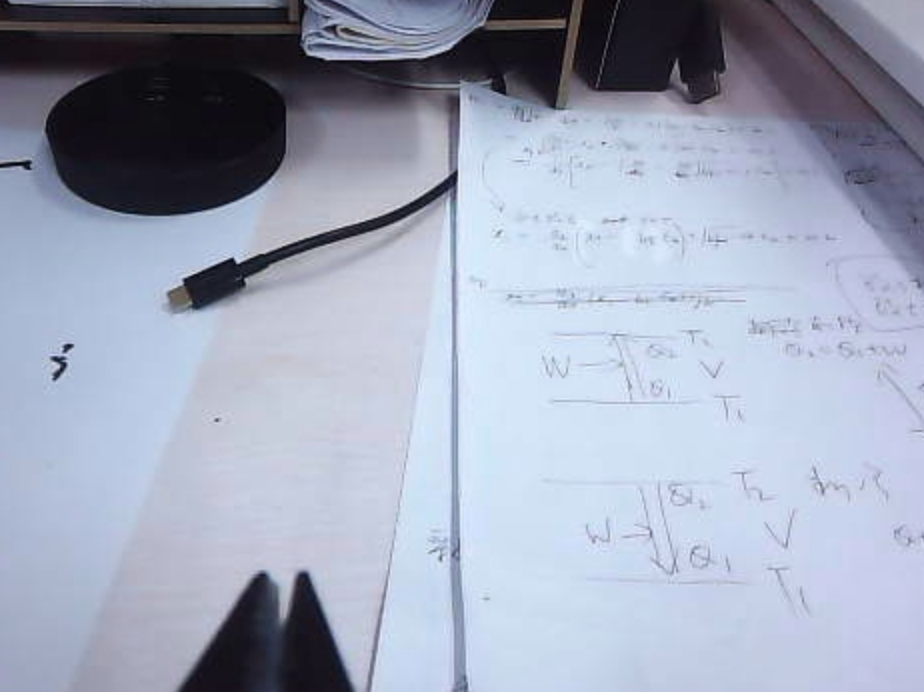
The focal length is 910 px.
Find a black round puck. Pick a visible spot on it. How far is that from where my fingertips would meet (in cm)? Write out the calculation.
Where the fingertips would meet: pixel (288, 585), depth: about 9.6 cm
Black round puck: pixel (167, 137), depth: about 39.3 cm
Ahead = object depth - fingertip depth = 39.3 - 9.6 = 29.7 cm
Right of the fingertips: about -8.0 cm
Down from the fingertips: about -7.8 cm
Straight-line distance = sqrt(ahead^2 + right^2 + down^2) = sqrt(29.7^2 + (-8.0)^2 + (-7.8)^2) = 31.7 cm
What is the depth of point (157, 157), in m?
0.38
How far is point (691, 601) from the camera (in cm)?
22.9
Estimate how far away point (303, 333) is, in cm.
30.7
